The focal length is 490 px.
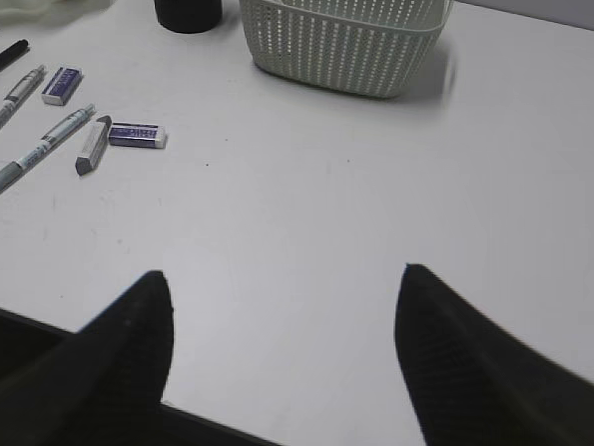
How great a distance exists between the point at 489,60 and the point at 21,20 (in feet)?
1.75

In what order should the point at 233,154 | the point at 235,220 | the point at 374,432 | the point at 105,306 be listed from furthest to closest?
the point at 233,154 → the point at 235,220 → the point at 105,306 → the point at 374,432

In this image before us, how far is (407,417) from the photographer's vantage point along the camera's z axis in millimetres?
327

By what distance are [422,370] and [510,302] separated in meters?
0.31

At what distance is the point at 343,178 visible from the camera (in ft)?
1.45

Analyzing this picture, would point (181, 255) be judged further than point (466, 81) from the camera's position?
No

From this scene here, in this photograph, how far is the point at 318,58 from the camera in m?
0.48

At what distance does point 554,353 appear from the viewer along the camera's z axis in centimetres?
35.9

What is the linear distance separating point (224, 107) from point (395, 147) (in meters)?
0.17

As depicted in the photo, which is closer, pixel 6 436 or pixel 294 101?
pixel 6 436

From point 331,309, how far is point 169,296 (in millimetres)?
260

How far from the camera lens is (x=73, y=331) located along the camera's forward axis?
347 millimetres

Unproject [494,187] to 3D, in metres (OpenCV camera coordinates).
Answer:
(0.179, -0.032, 0.447)

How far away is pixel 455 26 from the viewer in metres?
0.60

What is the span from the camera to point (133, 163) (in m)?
0.44

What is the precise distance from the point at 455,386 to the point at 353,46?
41.4 cm

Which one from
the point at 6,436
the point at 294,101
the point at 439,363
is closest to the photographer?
the point at 6,436

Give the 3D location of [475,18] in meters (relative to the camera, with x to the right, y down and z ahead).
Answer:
(0.224, -0.256, 0.611)

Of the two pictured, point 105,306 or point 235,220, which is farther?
point 235,220

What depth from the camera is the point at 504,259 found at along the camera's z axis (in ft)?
1.32

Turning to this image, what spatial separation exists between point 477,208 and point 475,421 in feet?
1.23

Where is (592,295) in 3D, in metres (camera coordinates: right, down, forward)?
(0.230, 0.056, 0.389)

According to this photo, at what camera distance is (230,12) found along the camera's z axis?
0.58 metres
